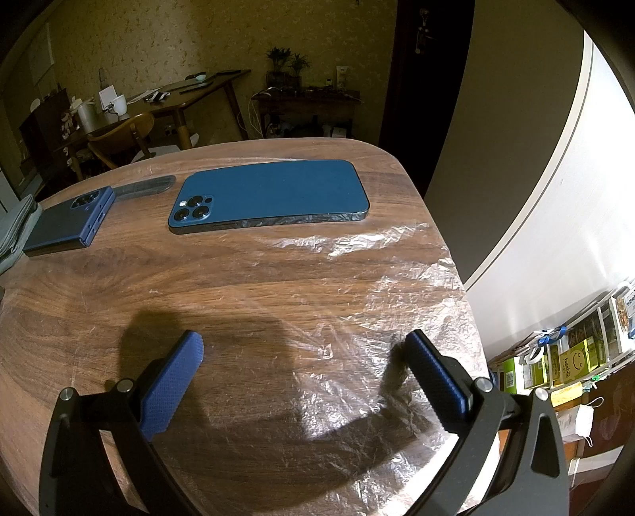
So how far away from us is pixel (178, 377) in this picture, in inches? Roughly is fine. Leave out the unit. 3
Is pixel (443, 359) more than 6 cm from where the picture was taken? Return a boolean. true
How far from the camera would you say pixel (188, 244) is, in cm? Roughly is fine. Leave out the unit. 16
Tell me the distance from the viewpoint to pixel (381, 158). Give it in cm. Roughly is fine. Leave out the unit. 23
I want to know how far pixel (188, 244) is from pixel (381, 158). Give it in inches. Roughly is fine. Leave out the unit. 8
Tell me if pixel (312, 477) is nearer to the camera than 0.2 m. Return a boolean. true
